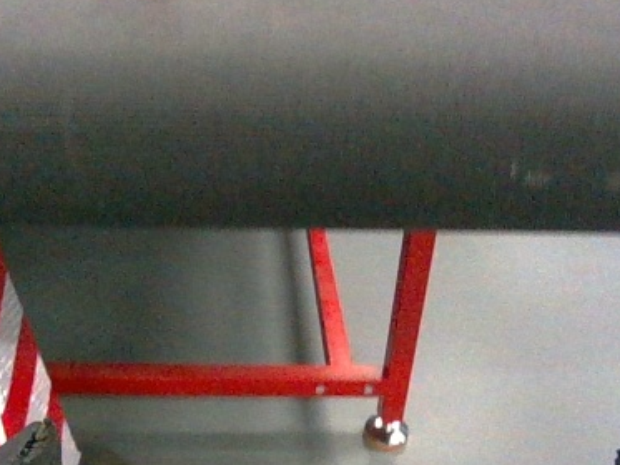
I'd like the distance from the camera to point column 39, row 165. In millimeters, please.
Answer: 288 mm
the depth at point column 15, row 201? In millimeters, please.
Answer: 298 mm
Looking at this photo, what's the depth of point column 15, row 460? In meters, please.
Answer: 0.084 m
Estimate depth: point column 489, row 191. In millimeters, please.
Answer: 325 mm
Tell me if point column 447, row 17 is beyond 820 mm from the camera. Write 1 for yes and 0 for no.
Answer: 0
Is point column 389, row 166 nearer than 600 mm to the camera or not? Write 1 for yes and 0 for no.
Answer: 1
